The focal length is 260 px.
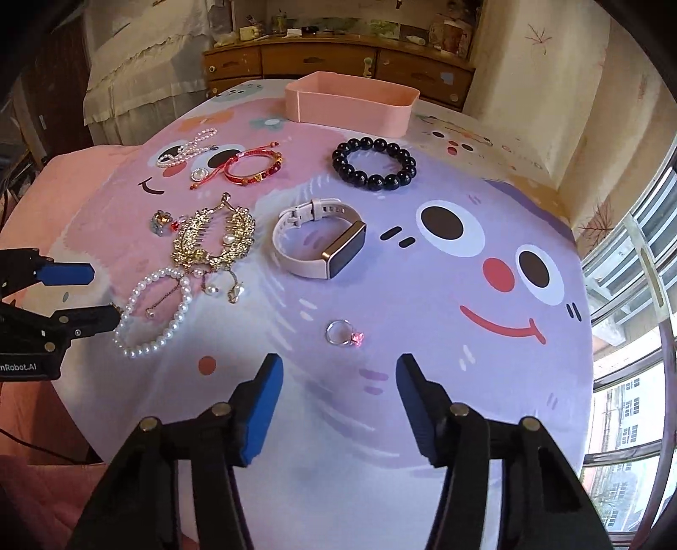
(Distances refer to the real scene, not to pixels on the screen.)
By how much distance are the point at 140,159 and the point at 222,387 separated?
376 millimetres

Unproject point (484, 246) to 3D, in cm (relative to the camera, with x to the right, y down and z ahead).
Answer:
(12.7, -3.9, 19.8)

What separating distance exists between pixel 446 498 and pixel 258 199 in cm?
23.6

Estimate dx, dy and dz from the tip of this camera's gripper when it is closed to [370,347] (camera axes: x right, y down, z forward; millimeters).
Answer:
(18, -3, 24)

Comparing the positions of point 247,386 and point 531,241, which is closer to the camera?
point 247,386

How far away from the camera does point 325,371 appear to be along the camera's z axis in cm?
14.5

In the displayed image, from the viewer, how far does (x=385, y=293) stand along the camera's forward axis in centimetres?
17.2

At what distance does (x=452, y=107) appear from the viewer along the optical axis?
0.694 meters

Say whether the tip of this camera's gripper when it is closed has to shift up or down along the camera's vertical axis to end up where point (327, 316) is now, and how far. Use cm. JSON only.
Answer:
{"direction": "up", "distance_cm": 2.1}

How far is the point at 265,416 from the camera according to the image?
85mm

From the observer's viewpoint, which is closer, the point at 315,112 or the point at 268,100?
the point at 315,112

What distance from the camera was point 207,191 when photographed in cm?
22.1

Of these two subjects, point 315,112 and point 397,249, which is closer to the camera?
point 397,249

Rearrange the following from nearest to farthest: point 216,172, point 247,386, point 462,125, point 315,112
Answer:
point 247,386 → point 216,172 → point 315,112 → point 462,125

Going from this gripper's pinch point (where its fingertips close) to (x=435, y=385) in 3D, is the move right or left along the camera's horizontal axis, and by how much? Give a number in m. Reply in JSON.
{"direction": "right", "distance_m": 0.035}

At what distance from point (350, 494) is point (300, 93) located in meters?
0.395

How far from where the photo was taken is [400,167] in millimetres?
246

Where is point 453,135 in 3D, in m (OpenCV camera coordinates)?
(0.170, -0.234, 0.308)

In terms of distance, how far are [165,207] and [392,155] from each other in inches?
9.77

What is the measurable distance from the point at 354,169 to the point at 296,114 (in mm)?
157

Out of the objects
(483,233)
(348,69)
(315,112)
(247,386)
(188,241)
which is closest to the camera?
(247,386)

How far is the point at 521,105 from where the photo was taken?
0.304 m

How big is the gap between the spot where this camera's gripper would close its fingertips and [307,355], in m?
0.028

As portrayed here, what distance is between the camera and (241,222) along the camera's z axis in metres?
0.191

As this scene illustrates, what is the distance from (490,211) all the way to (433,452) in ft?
0.788

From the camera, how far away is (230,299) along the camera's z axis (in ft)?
0.539

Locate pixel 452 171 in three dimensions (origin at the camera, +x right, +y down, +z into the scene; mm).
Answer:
(128, -137, 252)
